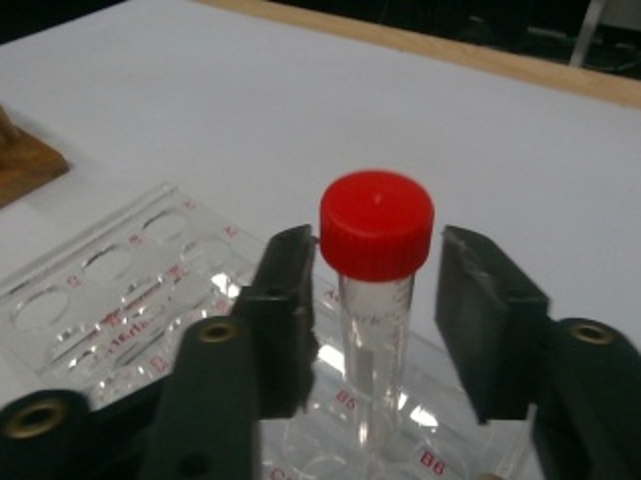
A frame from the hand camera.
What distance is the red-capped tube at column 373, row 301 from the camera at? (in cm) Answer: 6.9 cm
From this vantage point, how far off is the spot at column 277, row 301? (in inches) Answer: 2.9 in
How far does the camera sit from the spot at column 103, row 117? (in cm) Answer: 37.0 cm
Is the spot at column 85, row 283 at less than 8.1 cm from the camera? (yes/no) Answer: no
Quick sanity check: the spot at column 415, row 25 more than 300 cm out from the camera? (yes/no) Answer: no
